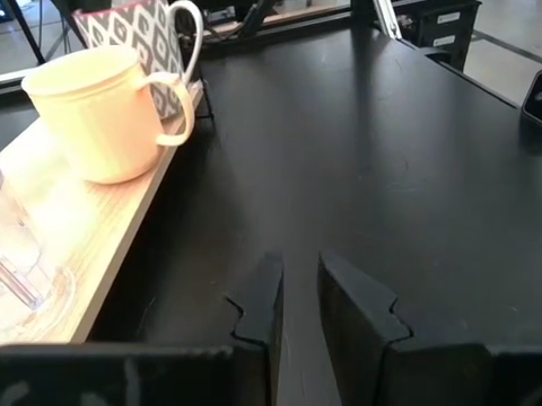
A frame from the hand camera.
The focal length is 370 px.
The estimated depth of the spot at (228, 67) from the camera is 60.2 centimetres.
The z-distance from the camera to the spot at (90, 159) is 28.4 centimetres.
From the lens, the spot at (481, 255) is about 25.9 centimetres away.
